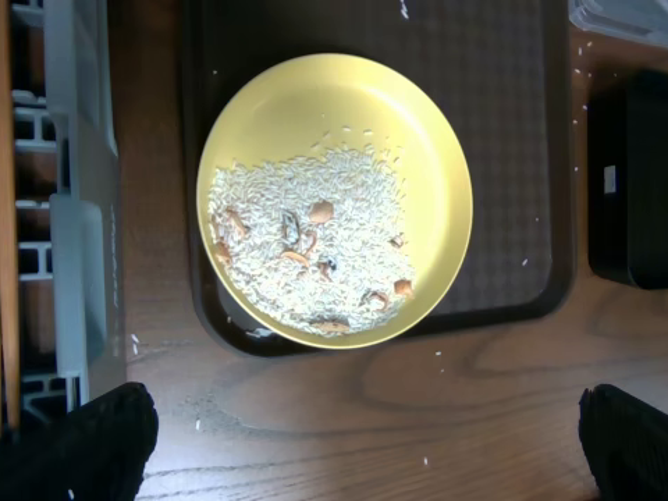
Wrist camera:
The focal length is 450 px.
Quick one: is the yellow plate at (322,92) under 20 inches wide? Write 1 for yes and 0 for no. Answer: 1
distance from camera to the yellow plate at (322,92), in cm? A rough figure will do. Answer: ~29 centimetres
